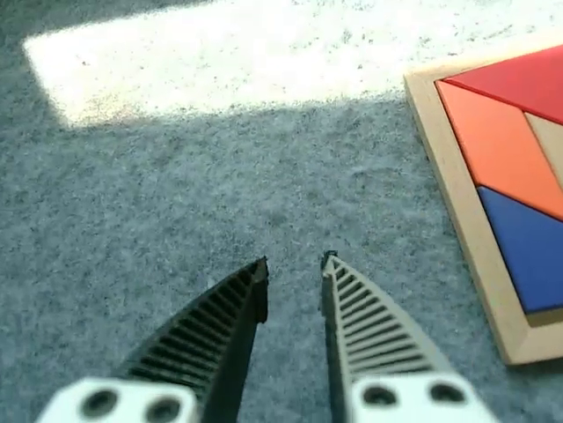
What's the extra depth of the spot at pixel column 68, row 151 beyond the spot at pixel column 363, row 142 (centimeters)?
3.6 cm
Length of the straight line joining the spot at pixel column 385, row 387 and the spot at pixel column 75, row 127 (centimeters)?
20.6 cm
Which one is farther, camera-wise: the spot at pixel column 385, row 387 or the spot at pixel column 75, row 127?
the spot at pixel column 75, row 127
How far is the spot at pixel column 439, row 227 from me, looking through this camera (centimeters)?
15.5 cm
